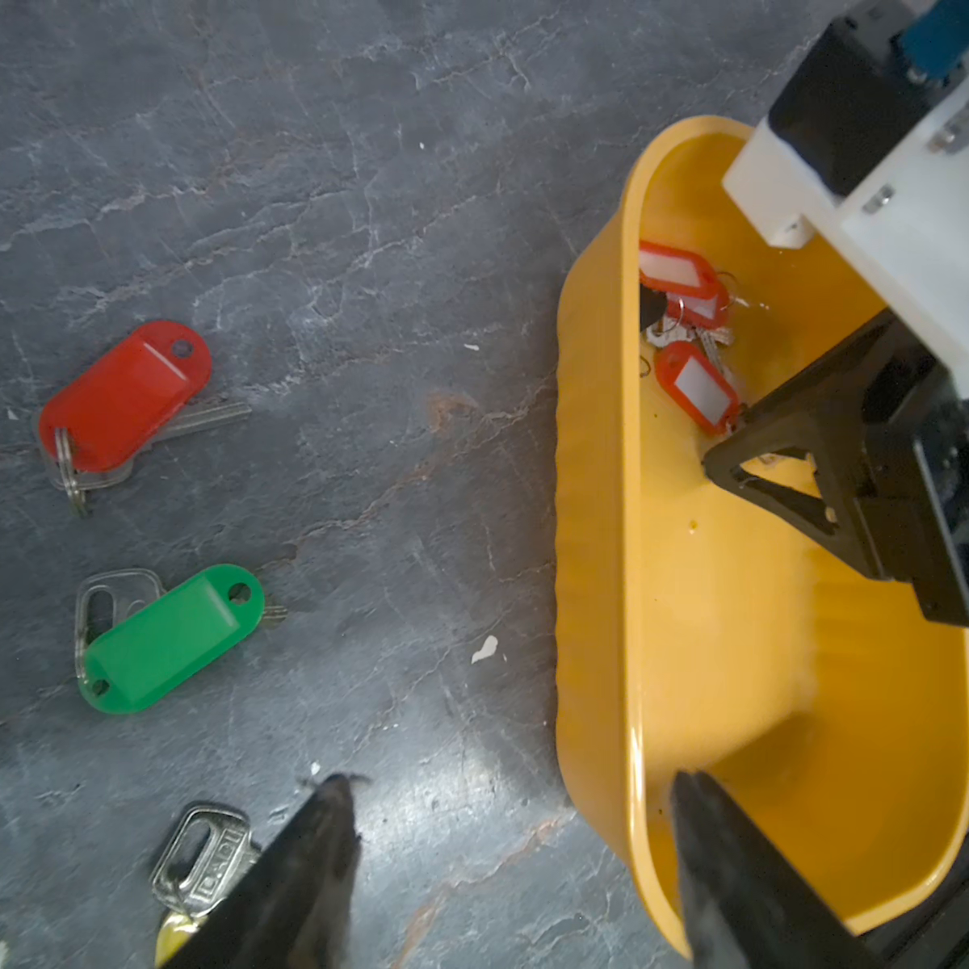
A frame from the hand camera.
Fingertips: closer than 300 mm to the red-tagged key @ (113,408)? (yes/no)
Yes
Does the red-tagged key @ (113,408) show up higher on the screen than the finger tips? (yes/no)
Yes
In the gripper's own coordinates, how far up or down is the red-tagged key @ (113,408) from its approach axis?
38 mm up
